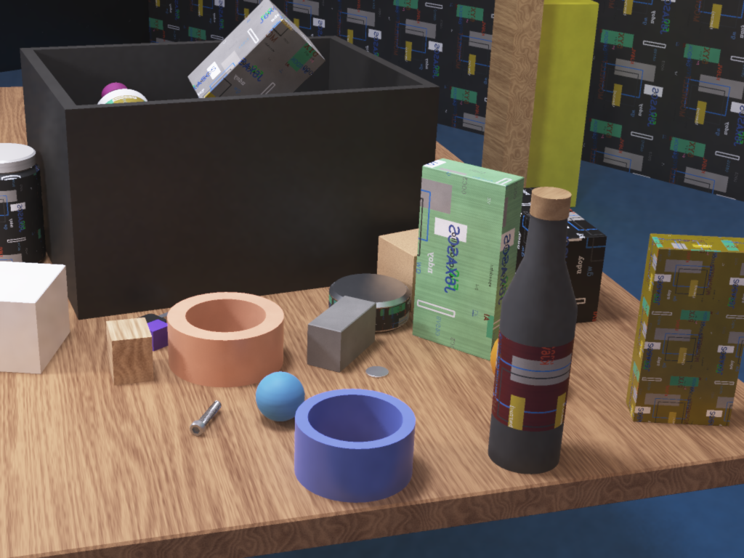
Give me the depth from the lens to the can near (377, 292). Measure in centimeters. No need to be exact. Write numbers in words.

one hundred seventeen centimetres

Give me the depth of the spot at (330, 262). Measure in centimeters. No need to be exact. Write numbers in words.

one hundred twenty-five centimetres

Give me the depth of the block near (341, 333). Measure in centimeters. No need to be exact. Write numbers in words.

one hundred five centimetres

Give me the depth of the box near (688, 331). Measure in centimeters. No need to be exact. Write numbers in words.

ninety-seven centimetres

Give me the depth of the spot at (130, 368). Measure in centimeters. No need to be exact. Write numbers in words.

one hundred three centimetres

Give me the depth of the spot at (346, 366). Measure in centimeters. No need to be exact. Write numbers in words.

one hundred eight centimetres

